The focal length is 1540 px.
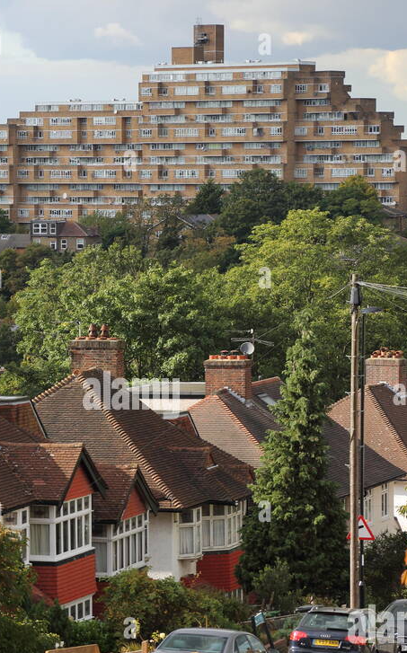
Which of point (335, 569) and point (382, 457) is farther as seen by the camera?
point (382, 457)

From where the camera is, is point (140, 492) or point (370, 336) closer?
point (140, 492)

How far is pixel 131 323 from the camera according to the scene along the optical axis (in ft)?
224

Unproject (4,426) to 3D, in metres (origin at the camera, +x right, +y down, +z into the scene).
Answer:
(-5.29, 2.65, 40.77)

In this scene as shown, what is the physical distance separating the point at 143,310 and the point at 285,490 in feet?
79.8

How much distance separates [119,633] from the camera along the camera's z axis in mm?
36418

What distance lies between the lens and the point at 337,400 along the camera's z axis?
3022 inches

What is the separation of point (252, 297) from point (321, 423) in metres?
34.8

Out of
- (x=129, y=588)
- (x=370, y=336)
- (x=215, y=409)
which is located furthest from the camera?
(x=370, y=336)

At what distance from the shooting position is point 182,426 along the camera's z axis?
5126 centimetres

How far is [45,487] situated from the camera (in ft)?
123

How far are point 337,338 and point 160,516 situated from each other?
33.8 meters

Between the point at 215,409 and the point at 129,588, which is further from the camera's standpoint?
the point at 215,409

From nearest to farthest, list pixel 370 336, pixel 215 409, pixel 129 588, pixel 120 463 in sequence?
pixel 129 588, pixel 120 463, pixel 215 409, pixel 370 336

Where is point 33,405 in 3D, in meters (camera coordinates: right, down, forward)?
(-5.04, 2.34, 45.48)

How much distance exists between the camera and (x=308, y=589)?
45534mm

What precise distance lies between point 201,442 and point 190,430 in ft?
6.94

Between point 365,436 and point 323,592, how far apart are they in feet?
54.8

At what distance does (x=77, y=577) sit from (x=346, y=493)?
16629 millimetres

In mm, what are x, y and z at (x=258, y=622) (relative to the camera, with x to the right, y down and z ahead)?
(1413, 7551, 39042)

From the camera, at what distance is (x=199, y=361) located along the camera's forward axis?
227ft

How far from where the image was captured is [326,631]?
33581 mm

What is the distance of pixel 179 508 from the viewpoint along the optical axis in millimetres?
43879
